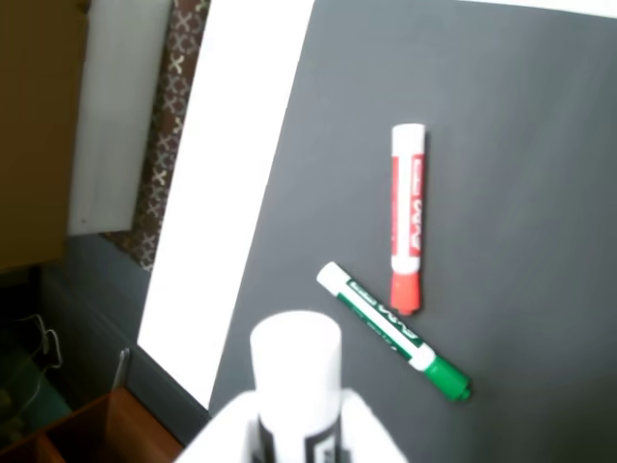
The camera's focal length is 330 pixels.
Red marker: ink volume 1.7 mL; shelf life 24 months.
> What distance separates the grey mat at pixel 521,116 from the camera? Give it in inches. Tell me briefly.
It's 7.8 inches away.
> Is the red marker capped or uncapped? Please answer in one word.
Capped
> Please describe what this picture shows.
A red marker and a green marker lie on a dark grey surface with a white border, with a blurry white gripper part in the foreground and a brown object at the upper left.
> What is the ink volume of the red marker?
The ink volume of the red marker is 1.7 mL.
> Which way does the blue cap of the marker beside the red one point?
The cap is green, pointing lower right.
